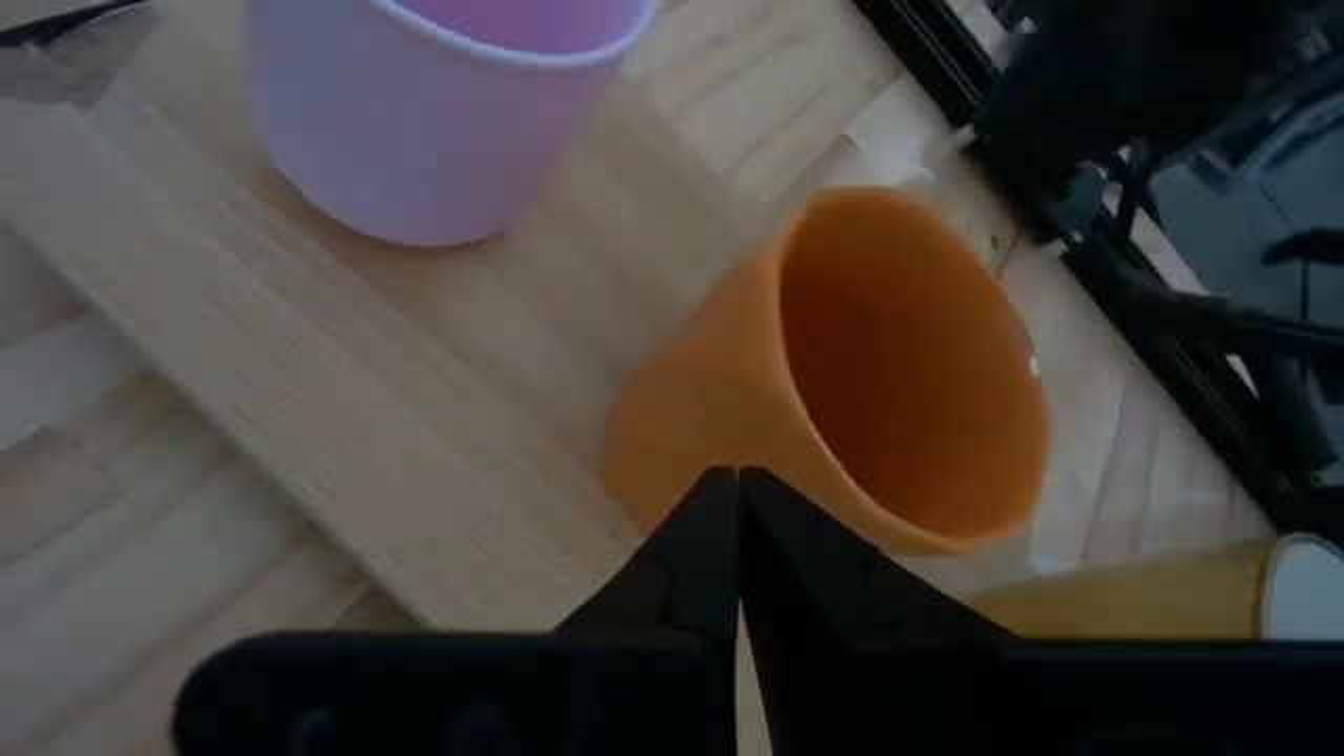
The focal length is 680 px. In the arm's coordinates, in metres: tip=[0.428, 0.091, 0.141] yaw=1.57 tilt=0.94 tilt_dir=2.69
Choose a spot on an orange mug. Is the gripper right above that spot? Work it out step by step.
Orange mug: at (838, 379)
Where the gripper would land: (518, 598)
Error right in the image ≈ 0.085 m
Error up in the image ≈ 0.069 m
Image right, in the arm's axes = (cos(yaw), sin(yaw)) = (cos(1.57), sin(1.57)) = (0.001, 1.000)
Image up, in the arm's axes = (-sin(yaw), cos(yaw)) = (-1.000, 0.001)
Move = error right * image right + error up * image up = 0.085 * (0.001, 1.000) + 0.069 * (-1.000, 0.001) = (-0.069, 0.085) m
Goal = tip + move = (0.428, 0.091) + (-0.069, 0.085) = (0.359, 0.176) m
Length of the move = sqrt((-0.069)^2 + 0.085^2) = 0.109 m
Lined up (within 0.02 m)? 0.109 >= 0.02, so no
